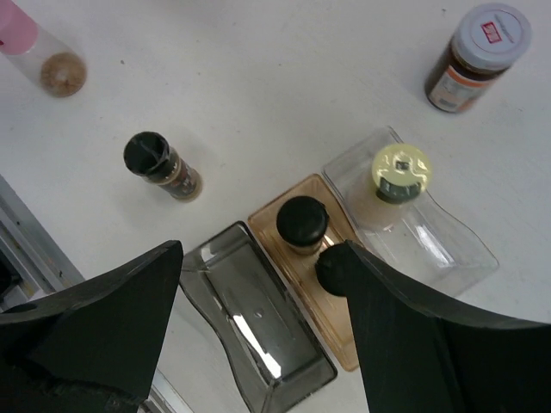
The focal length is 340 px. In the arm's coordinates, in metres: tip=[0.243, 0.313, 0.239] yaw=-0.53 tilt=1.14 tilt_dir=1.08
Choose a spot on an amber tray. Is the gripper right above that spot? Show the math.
Amber tray: pixel (328, 310)
Spot straight below the gripper: (285, 274)
Gap right in the picture ≈ 0.042 m
Gap up in the picture ≈ -0.034 m
Picture right, in the arm's axes = (cos(yaw), sin(yaw)) = (cos(-0.53), sin(-0.53)) = (0.863, -0.506)
Picture up, in the arm's axes = (-sin(yaw), cos(yaw)) = (0.506, 0.863)
Move = gap right × picture right + gap up × picture up = 0.042 × (0.863, -0.506) + (-0.034) × (0.506, 0.863) = (0.019, -0.051) m
Target = tip + move = (0.243, 0.313) + (0.019, -0.051) = (0.262, 0.262) m
Length of the move = √(0.019² + (-0.051)²) = 0.054 m
Lined up (within 0.02 m)? 0.054 ≥ 0.02, so no
